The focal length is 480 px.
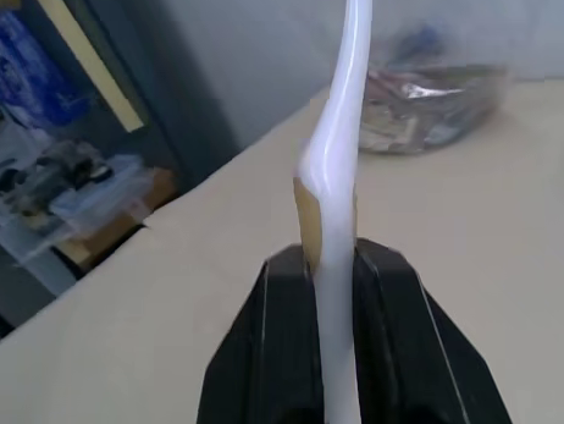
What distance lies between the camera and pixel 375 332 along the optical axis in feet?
0.23

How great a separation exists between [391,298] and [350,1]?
74 millimetres

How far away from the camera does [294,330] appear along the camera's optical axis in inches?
2.59

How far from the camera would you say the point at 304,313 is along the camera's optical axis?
68 mm

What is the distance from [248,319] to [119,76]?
1047 millimetres

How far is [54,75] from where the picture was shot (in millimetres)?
1131

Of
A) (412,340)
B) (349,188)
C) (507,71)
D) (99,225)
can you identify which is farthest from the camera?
(99,225)

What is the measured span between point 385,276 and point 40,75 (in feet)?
4.02

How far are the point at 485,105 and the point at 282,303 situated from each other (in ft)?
1.63

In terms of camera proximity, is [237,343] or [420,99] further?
[420,99]

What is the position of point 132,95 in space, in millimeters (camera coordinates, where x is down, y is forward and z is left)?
(-244, 1043, 315)

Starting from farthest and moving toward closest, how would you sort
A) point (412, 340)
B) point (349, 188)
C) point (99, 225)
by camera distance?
point (99, 225)
point (349, 188)
point (412, 340)

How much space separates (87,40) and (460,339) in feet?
3.45

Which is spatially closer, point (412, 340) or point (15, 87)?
point (412, 340)

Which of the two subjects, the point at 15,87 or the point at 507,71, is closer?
the point at 507,71

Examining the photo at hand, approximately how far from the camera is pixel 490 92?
0.49 meters

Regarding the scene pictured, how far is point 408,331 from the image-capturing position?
6.5 centimetres

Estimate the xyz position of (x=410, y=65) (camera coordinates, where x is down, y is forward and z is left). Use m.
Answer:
(-0.154, 0.510, -0.136)

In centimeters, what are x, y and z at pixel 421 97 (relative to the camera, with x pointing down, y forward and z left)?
(-12.3, 51.6, -15.0)

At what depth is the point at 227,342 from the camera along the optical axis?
69 mm

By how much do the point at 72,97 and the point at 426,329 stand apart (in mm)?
1237

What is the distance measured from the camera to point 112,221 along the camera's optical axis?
1.05 meters

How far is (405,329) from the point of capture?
0.07 meters
